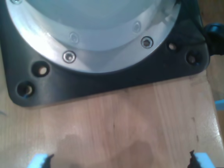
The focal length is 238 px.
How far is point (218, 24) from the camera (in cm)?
17.9
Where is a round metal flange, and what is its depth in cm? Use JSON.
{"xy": [97, 32], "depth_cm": 10.2}
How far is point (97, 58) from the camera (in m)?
0.15
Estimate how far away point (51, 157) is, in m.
0.17
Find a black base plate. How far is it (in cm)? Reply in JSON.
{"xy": [117, 78], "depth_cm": 15.8}
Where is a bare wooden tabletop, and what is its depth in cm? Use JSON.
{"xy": [129, 125], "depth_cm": 17.3}
